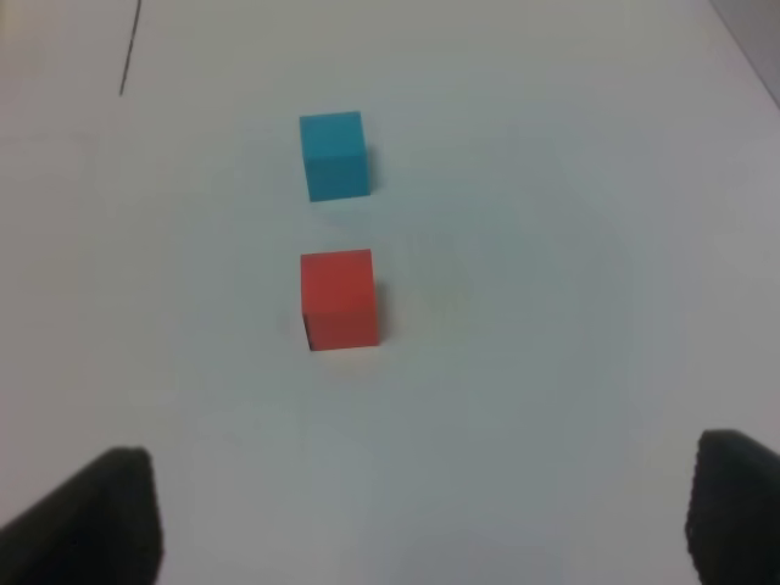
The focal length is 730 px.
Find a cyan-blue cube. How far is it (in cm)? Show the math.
Pixel: (332, 137)
Opposite edges: (330, 114), (340, 198)
Span in the image = sqrt((340 - 330)^2 + (198 - 114)^2) = 85 px
Physical span ≈ 5.4 cm
Depth = focal length * physical span / span in the image = 730 * 5.4 / 85 = 46.4 cm
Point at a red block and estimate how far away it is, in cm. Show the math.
Pixel: (336, 279)
Opposite edges: (334, 253), (343, 347)
Span in the image = sqrt((343 - 334)^2 + (347 - 253)^2) = 94 px
Physical span ≈ 5.4 cm
Depth = focal length * physical span / span in the image = 730 * 5.4 / 94 = 41.9 cm
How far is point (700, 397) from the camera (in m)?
0.39
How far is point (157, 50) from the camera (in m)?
0.61
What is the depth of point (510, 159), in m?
0.51
